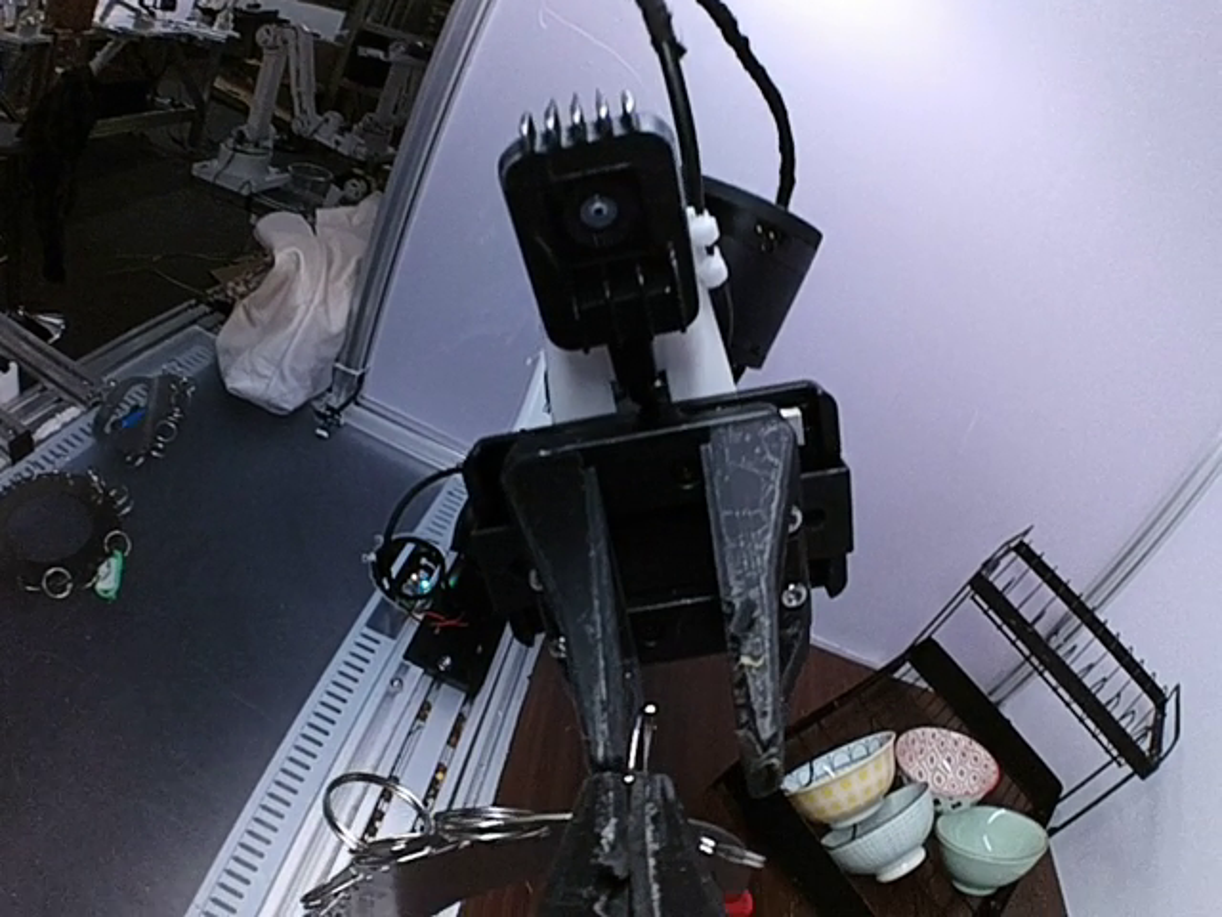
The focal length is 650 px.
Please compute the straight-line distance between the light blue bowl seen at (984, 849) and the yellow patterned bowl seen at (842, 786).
roughly 214mm

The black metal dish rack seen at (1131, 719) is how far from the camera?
The black metal dish rack seen at (1131, 719) sits about 578mm away.

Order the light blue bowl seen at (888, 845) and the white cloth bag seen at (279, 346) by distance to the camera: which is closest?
The light blue bowl, I think.

